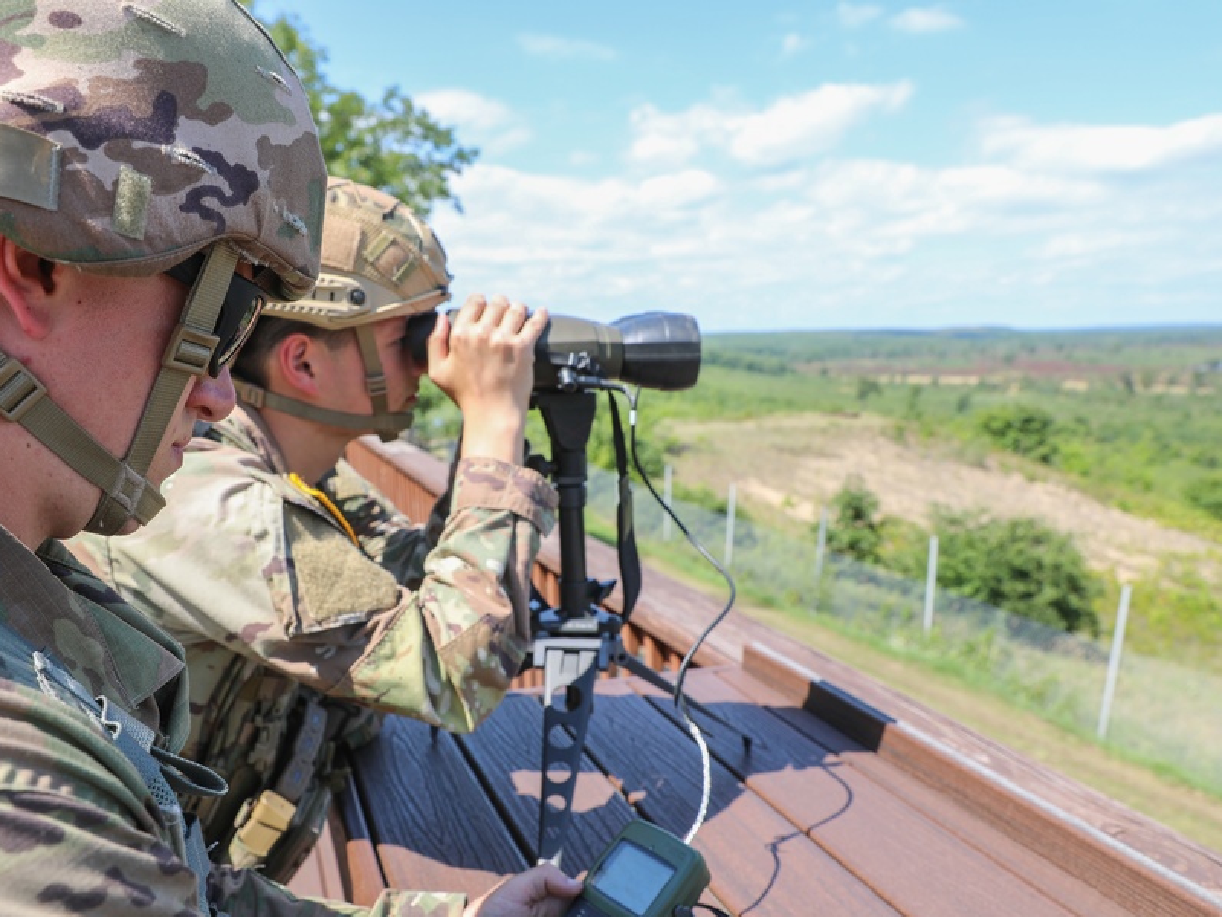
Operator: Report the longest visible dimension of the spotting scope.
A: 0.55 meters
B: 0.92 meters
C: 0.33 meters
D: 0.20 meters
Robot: C: 0.33 meters
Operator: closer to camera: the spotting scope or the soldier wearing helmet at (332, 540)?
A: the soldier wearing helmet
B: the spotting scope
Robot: A: the soldier wearing helmet
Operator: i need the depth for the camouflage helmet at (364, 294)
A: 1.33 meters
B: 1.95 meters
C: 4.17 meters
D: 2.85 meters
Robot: A: 1.33 meters
